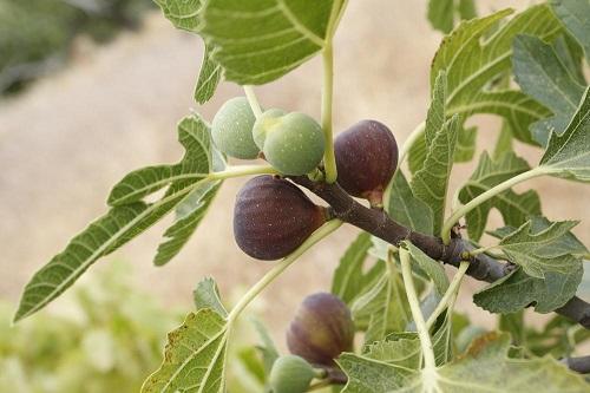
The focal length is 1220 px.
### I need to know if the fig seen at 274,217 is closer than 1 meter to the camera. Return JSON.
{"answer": true}

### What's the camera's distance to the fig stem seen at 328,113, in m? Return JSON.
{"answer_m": 0.602}

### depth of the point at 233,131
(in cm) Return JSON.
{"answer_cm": 65.2}

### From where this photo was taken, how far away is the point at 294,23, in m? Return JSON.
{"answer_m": 0.557}

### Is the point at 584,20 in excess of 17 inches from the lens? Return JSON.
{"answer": true}

